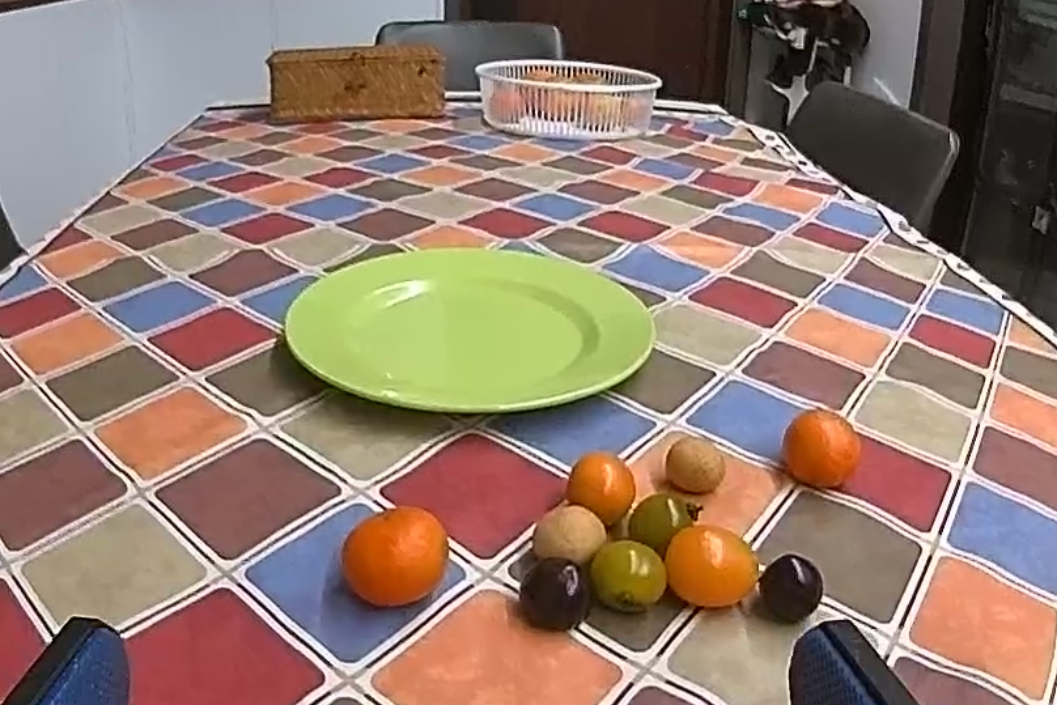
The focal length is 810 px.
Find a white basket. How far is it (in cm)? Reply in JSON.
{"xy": [551, 101], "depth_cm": 100.4}
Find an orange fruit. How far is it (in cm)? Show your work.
Position in the image: (391, 561)
Edges: (340, 557), (446, 557)
Span in pixels = 446 − 340 = 106 px
Actual span ≈ 3.9 cm
Distance = focal length × actual span / span in pixels = 810 × 3.9 / 106 = 29.8 cm
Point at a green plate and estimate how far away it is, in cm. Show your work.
Position in the image: (450, 326)
Edges: (285, 330), (653, 330)
Span in pixels = 653 − 285 = 368 px
Actual span ≈ 21.7 cm
Distance = focal length × actual span / span in pixels = 810 × 21.7 / 368 = 47.8 cm
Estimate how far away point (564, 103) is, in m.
1.01
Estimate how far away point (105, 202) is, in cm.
77.9
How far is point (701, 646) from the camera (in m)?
0.28
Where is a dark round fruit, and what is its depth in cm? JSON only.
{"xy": [792, 585], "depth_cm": 28.4}
